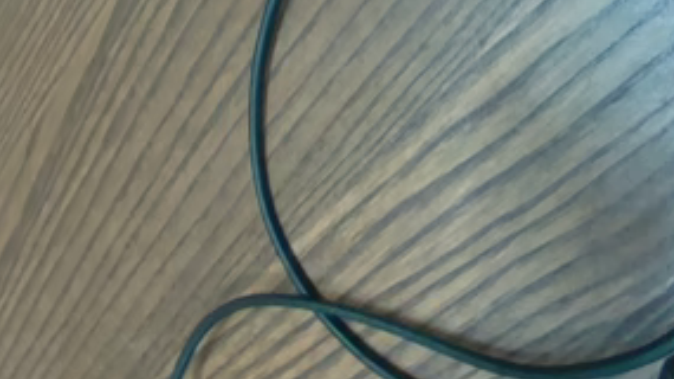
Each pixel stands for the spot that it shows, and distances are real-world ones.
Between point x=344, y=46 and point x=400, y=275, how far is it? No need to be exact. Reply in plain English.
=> About 3 inches apart.
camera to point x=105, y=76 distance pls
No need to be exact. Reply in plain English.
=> Around 12 inches.
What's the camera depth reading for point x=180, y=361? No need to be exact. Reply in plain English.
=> Approximately 11 inches.
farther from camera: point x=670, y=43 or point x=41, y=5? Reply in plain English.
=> Probably point x=41, y=5.
